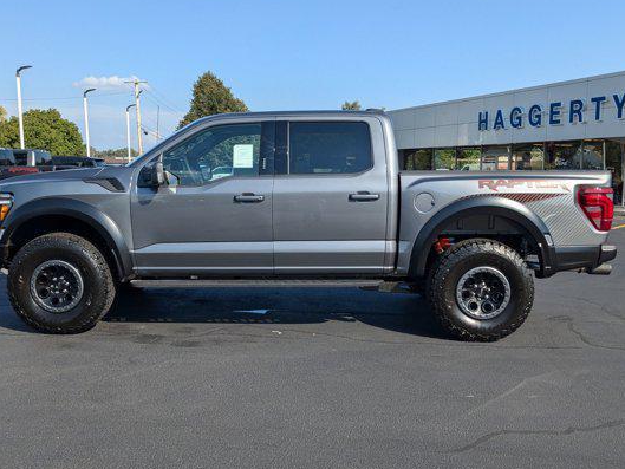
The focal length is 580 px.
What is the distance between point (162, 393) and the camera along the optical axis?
4.14 meters

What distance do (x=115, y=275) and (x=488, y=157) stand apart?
75.4ft

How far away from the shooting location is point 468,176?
5.37m

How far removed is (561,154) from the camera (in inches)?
906

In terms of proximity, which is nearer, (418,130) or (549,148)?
(549,148)

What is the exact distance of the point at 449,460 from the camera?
10.7 feet

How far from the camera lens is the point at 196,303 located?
270 inches

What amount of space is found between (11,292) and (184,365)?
6.52ft

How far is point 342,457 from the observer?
327cm

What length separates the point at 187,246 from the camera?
5440 millimetres

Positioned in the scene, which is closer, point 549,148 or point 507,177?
point 507,177

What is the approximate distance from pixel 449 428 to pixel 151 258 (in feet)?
10.3

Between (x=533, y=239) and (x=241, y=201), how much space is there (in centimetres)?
273

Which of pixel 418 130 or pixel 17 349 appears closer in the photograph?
pixel 17 349

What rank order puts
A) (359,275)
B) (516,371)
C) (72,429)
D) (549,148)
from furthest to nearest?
(549,148) > (359,275) > (516,371) > (72,429)

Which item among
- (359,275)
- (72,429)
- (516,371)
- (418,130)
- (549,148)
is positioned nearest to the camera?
(72,429)

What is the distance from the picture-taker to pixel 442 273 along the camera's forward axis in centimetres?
534

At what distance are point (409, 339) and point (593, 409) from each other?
6.04ft

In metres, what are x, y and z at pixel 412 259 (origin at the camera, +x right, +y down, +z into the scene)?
(0.94, 0.23, 5.44)

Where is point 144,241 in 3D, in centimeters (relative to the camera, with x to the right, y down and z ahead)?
(-158, 7, 542)

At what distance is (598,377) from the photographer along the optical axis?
455cm

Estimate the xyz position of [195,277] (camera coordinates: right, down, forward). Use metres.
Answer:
(-1.12, 0.41, 5.52)

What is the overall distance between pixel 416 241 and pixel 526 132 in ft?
66.5
